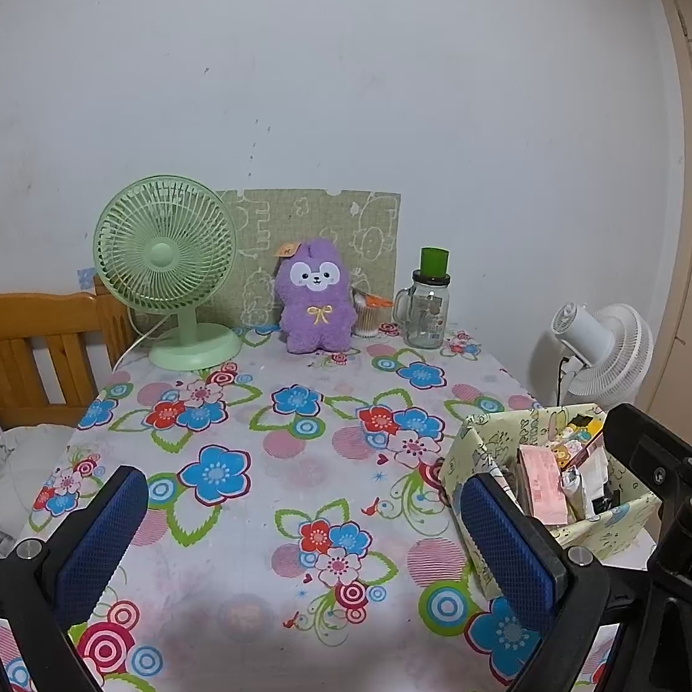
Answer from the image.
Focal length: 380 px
**Question:** To put a marker next to the green lid on the side farthest from the purple plush toy, should it go on the left or right of the green lid in the photo?
A: left B: right
**Answer:** B

**Question:** If the arm was aimed at the green lid but stopped at the purple plush toy, on which side of its target did it miss, left or right?
A: right B: left
**Answer:** B

**Question:** If this photo were printed across a two-page spread, which page would the green desk fan be on, left or right?
A: left B: right
**Answer:** A

**Question:** Suppose the image is mirrored so that its top and bottom trade places. Is the green desk fan then on the right or left side?
A: left B: right
**Answer:** A

